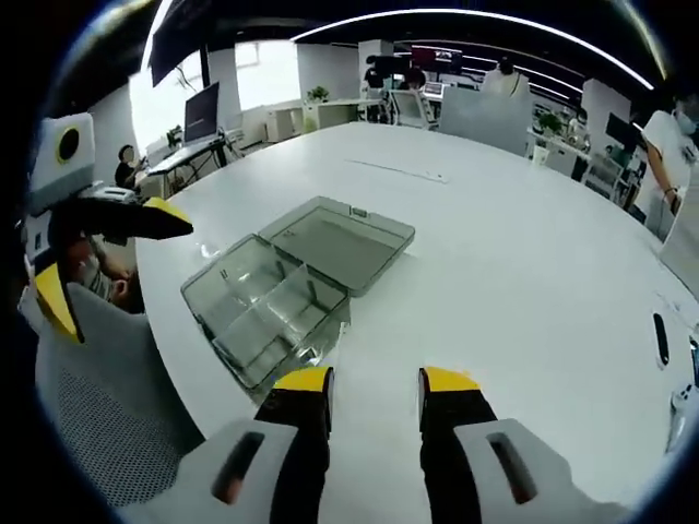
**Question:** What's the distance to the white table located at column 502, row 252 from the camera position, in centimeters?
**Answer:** Estimated at 29.6 centimeters.

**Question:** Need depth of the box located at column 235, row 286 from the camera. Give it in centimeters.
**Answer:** The depth is 25.9 centimeters.

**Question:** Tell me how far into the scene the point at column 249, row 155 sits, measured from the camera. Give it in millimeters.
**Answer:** It's 755 millimeters away.

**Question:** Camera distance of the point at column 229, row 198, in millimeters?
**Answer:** About 464 millimeters.

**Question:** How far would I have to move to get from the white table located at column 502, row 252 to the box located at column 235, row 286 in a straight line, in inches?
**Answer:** About 14.5 inches apart.

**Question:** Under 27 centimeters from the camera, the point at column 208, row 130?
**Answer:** No.

